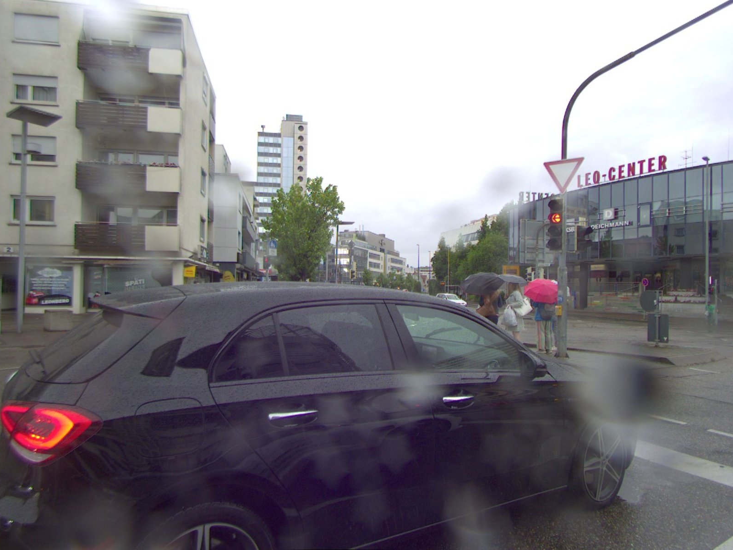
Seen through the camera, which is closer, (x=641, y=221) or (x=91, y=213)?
(x=91, y=213)

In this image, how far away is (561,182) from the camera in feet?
33.3

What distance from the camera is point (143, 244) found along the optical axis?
68.9 feet

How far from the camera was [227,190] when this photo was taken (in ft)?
104

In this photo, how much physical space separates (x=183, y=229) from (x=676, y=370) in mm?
20519

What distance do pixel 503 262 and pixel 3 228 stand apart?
5496 cm

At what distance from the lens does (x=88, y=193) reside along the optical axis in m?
22.0

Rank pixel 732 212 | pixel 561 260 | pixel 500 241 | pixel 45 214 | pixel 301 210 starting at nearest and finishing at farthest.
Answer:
pixel 45 214 < pixel 301 210 < pixel 732 212 < pixel 561 260 < pixel 500 241

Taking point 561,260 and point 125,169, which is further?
point 561,260

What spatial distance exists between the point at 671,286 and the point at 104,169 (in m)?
44.6

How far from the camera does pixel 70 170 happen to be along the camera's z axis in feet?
68.1

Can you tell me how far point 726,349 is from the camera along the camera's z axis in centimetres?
1307

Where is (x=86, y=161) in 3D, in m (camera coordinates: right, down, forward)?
(-13.20, -5.14, 20.54)

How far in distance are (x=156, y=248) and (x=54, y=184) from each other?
5.41 metres

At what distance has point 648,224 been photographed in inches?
1621

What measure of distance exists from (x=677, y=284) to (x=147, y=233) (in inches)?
1675

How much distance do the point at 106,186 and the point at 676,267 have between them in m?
40.7

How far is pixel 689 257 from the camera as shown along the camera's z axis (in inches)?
1747

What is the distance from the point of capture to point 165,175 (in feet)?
69.7

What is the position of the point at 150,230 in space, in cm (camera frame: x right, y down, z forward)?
(-1035, -205, 2104)

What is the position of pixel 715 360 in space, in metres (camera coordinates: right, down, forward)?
(7.69, 1.82, 10.41)

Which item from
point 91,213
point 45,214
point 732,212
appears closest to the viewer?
point 45,214

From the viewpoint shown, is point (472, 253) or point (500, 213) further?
point (500, 213)
